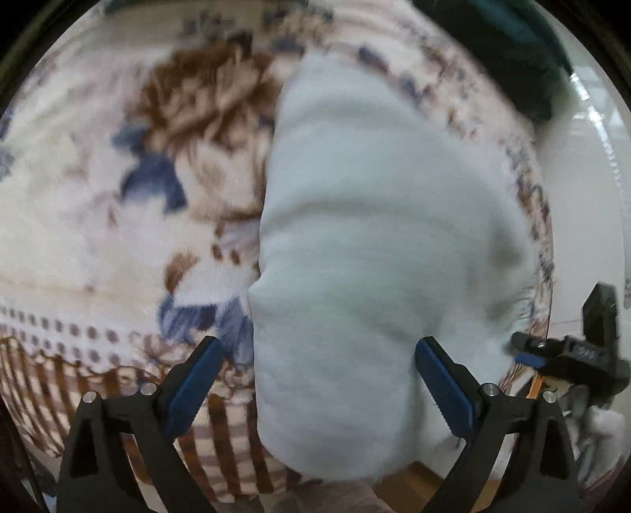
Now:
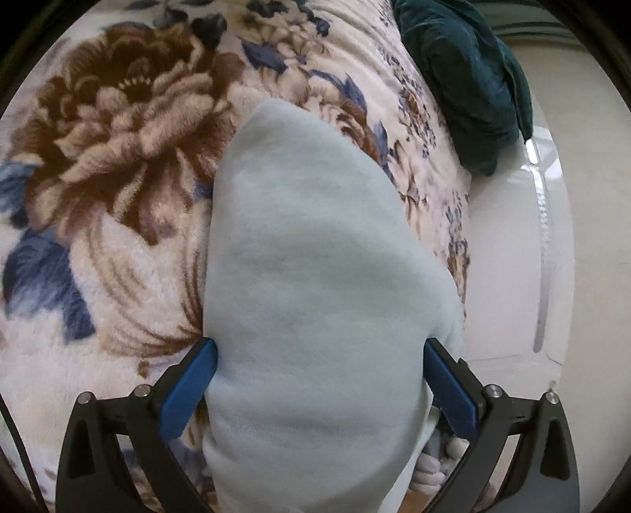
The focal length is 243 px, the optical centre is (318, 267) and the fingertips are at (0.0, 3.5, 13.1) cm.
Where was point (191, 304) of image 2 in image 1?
[259, 190]
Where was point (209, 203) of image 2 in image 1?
[272, 127]
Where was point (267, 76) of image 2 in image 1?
[293, 56]
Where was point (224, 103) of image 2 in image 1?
[266, 78]
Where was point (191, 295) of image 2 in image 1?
[260, 184]
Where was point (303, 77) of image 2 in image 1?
[323, 51]
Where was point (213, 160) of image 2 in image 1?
[270, 105]
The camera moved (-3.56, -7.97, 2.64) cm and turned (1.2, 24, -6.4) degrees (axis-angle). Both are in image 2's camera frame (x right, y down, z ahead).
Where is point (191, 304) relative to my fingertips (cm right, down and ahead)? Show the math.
In image 1: (259, 190)
Lens distortion: too large to triangulate
Depth: about 11.1 cm
Right of the camera: about -6.5 cm
Down from the camera: about 1.9 cm
From the fingertips = (right, down, depth) - fingertips = (-6.5, 1.9, 11.1) - (0.0, 3.5, 13.1) = (-6.5, -1.6, -2.0) cm
Between the fingers? no
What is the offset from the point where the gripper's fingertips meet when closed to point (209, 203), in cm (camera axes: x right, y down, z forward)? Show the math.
In image 1: (272, 127)
Lens distortion: too large to triangulate
Depth: about 11.8 cm
Right of the camera: about -5.9 cm
Down from the camera: about -3.4 cm
From the fingertips = (right, down, depth) - fingertips = (-5.9, -3.4, 11.8) - (0.0, 3.5, 13.1) = (-5.9, -6.9, -1.3) cm
Between the fingers? no
